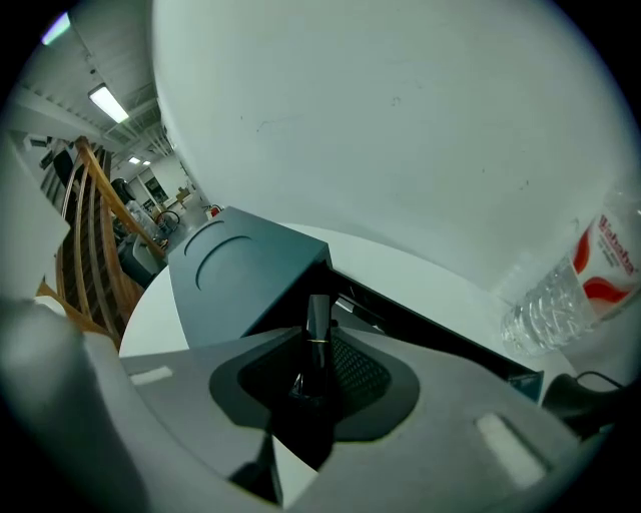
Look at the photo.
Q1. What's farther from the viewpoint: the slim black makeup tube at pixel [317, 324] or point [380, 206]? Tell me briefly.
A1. The farther one is point [380, 206].

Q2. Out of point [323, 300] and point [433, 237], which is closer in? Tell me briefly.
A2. Point [323, 300] is closer.

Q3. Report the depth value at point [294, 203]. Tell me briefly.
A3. It's roughly 0.324 m from the lens.

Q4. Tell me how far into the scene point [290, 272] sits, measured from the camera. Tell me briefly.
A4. Approximately 0.128 m.

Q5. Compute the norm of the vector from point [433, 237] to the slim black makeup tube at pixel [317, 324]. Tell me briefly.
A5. They're about 0.158 m apart.

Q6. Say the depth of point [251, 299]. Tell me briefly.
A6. Estimated at 0.118 m.

